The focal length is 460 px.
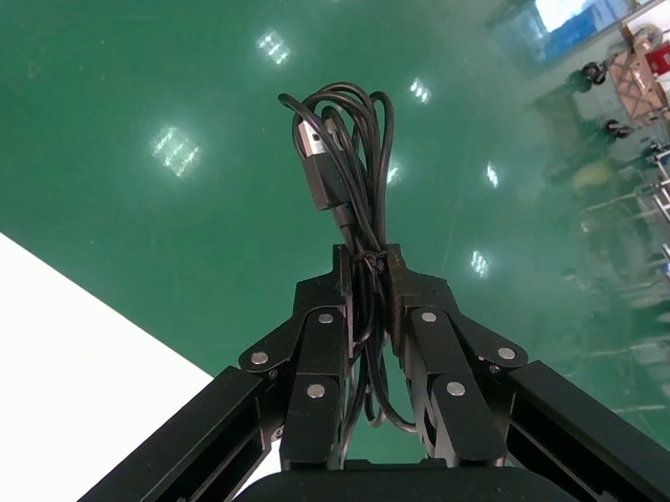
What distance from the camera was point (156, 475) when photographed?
0.071m

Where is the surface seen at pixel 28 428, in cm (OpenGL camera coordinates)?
(-23.1, -13.4, -34.0)

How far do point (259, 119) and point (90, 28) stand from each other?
0.224 meters

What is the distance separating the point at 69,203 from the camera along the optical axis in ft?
1.417

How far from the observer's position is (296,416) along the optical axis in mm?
81

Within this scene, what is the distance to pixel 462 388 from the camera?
87mm

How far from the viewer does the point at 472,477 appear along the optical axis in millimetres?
64

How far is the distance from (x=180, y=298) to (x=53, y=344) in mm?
134

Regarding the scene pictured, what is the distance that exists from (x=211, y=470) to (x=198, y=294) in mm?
435

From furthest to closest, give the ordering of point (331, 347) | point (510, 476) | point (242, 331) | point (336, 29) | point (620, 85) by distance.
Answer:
point (620, 85), point (336, 29), point (242, 331), point (331, 347), point (510, 476)

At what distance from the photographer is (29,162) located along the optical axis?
0.419m

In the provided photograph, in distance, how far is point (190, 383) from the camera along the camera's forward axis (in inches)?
16.90

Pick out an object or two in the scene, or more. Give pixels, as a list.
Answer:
- bundled cord (352,158)

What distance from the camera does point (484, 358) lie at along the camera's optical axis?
10.0 centimetres

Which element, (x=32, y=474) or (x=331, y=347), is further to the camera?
(x=32, y=474)

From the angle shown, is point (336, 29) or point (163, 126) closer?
point (163, 126)

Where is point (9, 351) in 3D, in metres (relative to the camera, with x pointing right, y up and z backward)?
(-0.248, -0.077, -0.345)

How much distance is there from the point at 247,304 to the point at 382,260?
408 millimetres
